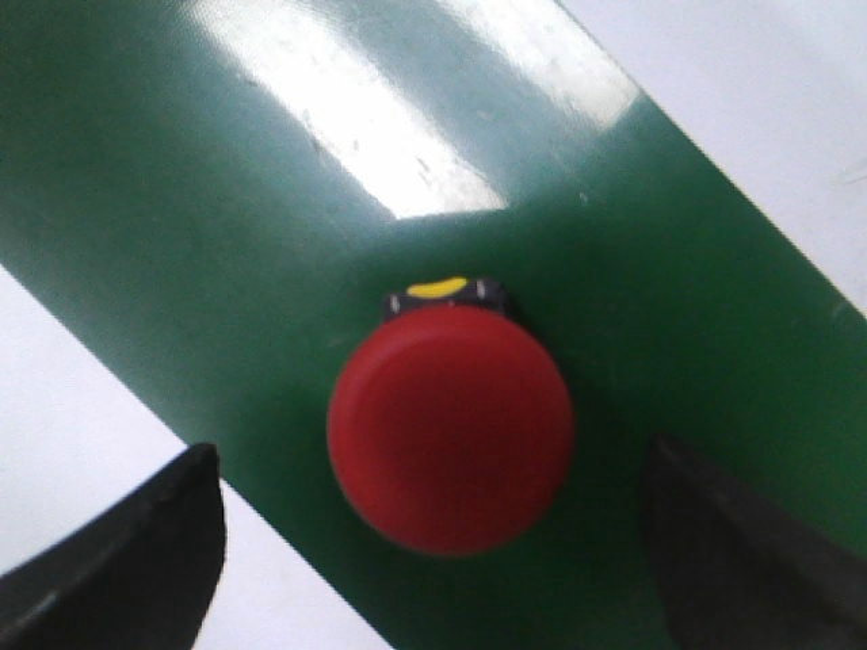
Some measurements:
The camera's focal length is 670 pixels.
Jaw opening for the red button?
4.3 cm.

